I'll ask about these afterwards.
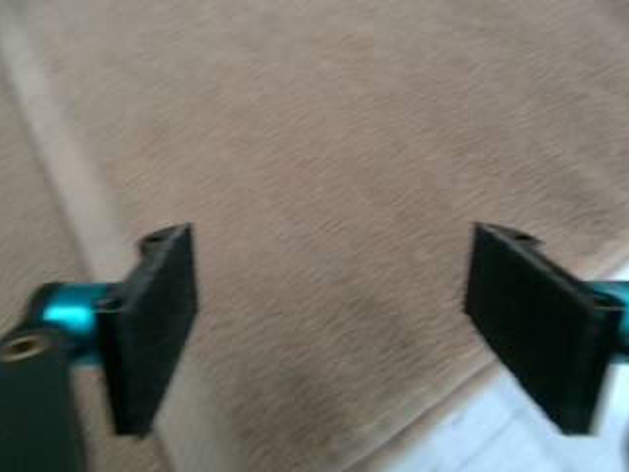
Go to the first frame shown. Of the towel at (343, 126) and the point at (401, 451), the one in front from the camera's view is the point at (401, 451).
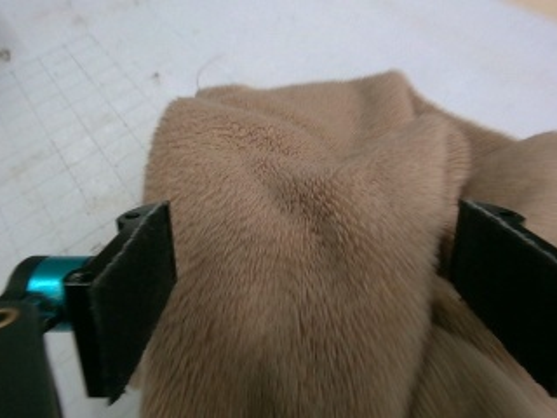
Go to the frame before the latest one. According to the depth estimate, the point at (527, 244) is 9.1 centimetres from the camera.
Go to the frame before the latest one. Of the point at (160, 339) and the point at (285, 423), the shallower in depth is the point at (160, 339).
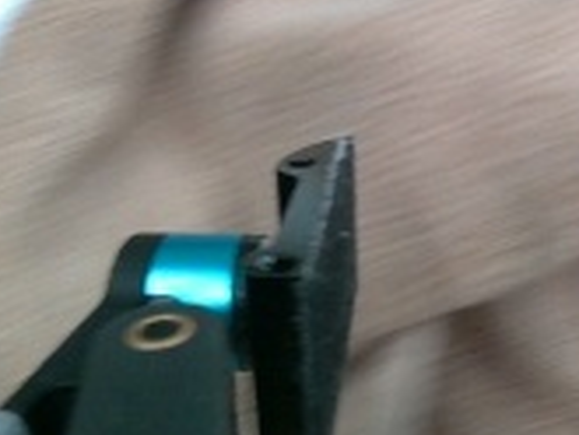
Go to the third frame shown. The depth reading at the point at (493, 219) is 18.3 centimetres.
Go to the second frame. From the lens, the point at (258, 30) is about 30.2 centimetres away.
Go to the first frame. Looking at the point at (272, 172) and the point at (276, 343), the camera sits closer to the point at (276, 343).
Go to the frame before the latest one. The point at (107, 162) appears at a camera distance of 24.3 centimetres.
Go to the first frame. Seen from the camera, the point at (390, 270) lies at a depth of 16.6 centimetres.
